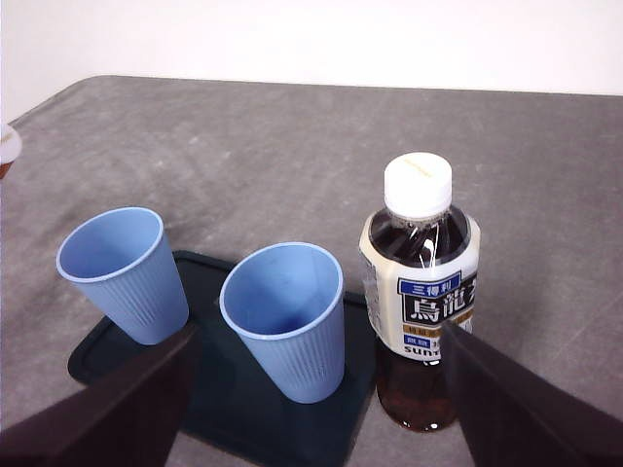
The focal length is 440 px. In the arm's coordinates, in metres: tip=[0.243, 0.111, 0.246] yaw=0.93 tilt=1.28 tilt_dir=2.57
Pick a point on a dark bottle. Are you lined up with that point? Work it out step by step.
Dark bottle: at (418, 291)
Going straight down, the gripper lands: below the picture
Offset right in the picture: about 0.035 m
Offset up in the picture: about 0.070 m
Picture right, in the arm's axes = (cos(yaw), sin(yaw)) = (cos(0.93), sin(0.93)) = (0.598, 0.802)
Picture up, in the arm's axes = (-sin(yaw), cos(yaw)) = (-0.802, 0.598)
Move = offset right * picture right + offset up * picture up = 0.035 * (0.598, 0.802) + 0.070 * (-0.802, 0.598) = (-0.035, 0.070) m
New position = tip + move = (0.243, 0.111) + (-0.035, 0.070) = (0.208, 0.181) m
Length of the move = sqrt((-0.035)^2 + 0.070^2) = 0.078 m
Lined up (within 0.02 m)? 0.078 >= 0.02, so no
